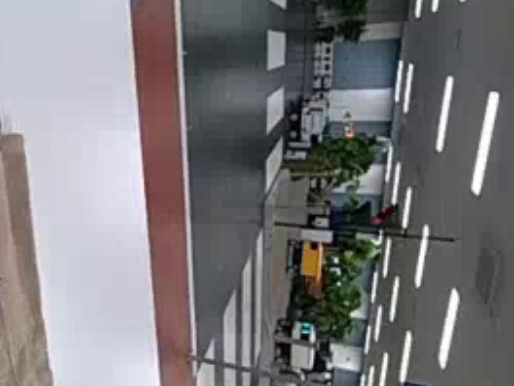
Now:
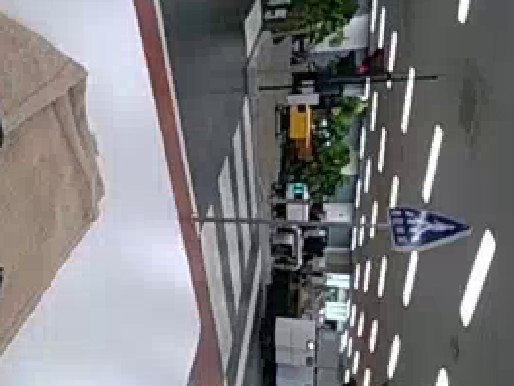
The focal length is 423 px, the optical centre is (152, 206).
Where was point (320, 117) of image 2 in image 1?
[332, 254]
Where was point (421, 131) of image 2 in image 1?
[435, 291]
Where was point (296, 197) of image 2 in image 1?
[303, 338]
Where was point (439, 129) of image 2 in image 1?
[455, 292]
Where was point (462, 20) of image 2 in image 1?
[476, 191]
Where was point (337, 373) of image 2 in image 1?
out of view
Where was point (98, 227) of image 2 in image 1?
out of view
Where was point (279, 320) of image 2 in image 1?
out of view
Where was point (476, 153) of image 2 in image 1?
[495, 327]
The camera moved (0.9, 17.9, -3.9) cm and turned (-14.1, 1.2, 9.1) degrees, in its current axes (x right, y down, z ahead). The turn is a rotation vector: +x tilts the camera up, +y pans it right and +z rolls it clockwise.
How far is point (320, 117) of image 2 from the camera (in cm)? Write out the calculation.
Match in image 1: (332, 254)
Lens distortion: small
Without the rotation = (332, 254) rotated by (14.1, -1.2, -9.1) degrees = (321, 121)
Parallax in y = 121 - 117 = 4 px, too small to triangulate
Estimated depth ~ 1123.1 cm
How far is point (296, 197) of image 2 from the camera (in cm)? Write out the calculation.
Match in image 1: (303, 338)
Lens distortion: small
Without the rotation = (303, 338) rotated by (14.1, -1.2, -9.1) degrees = (298, 206)
Parallax in y = 206 - 197 = 9 px, too small to triangulate
Estimated depth ~ 795.4 cm
